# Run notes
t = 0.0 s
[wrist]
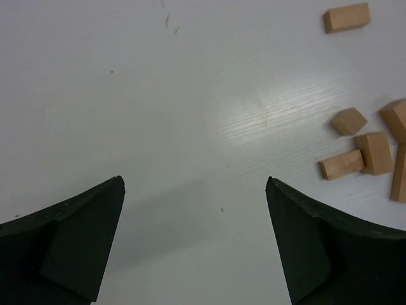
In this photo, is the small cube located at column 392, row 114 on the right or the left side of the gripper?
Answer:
right
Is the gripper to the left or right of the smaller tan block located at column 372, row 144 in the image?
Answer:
left
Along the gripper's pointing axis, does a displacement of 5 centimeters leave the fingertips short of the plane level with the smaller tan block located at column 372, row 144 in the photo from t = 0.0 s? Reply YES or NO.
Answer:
YES
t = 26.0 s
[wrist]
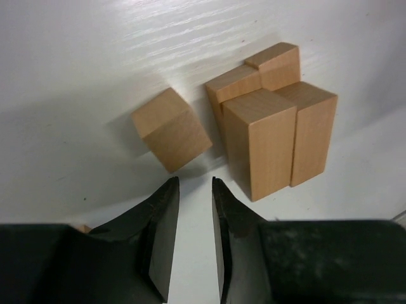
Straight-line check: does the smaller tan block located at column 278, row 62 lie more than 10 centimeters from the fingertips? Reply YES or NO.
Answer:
NO
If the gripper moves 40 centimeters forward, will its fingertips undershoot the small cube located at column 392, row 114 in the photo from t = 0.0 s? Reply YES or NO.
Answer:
NO
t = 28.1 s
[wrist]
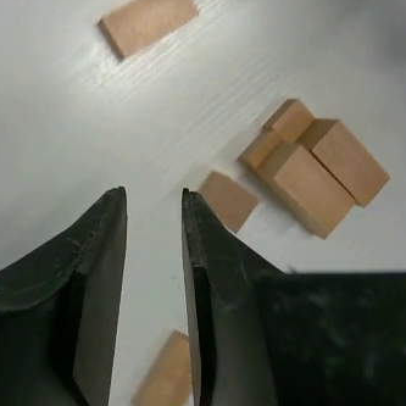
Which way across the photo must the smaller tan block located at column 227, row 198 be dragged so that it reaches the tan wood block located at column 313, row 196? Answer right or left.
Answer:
right
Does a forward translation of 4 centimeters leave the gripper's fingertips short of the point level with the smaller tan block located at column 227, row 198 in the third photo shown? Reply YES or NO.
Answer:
YES
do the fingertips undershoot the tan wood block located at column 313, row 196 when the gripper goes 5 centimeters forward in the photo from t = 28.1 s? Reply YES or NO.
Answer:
YES
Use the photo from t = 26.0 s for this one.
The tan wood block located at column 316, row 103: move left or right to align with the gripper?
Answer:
left
